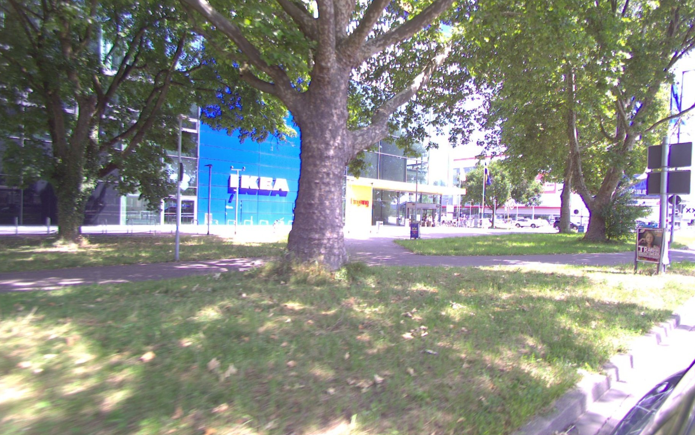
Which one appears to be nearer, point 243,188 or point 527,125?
point 527,125

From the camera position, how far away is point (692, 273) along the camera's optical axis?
10137 mm

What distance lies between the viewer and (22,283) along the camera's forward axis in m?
7.76

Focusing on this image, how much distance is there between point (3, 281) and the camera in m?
7.87

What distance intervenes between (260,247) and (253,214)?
17291 millimetres

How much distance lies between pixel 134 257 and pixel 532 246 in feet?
53.0

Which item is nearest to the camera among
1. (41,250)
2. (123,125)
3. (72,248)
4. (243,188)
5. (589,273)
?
(589,273)

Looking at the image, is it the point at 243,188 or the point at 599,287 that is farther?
the point at 243,188

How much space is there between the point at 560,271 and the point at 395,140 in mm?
7960

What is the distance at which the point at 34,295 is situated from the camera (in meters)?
5.81

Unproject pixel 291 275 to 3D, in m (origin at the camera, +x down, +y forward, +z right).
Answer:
(1.01, 6.84, -1.01)

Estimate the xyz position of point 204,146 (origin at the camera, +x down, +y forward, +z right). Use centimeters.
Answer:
(-546, 3025, -1147)

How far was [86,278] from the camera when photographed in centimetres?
831

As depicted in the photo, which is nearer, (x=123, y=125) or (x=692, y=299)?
(x=692, y=299)

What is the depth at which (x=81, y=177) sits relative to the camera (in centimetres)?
1595

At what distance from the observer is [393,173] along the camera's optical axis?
65.2 meters

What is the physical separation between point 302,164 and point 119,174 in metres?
13.8

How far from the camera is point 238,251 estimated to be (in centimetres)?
1487

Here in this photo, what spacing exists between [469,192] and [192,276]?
59656 mm

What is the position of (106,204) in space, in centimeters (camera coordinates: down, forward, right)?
(-90, 2599, -1665)

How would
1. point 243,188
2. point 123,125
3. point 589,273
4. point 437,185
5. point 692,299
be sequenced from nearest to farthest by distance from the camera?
1. point 692,299
2. point 589,273
3. point 123,125
4. point 243,188
5. point 437,185

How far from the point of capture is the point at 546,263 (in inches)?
470

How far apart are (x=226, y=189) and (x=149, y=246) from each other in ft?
52.5
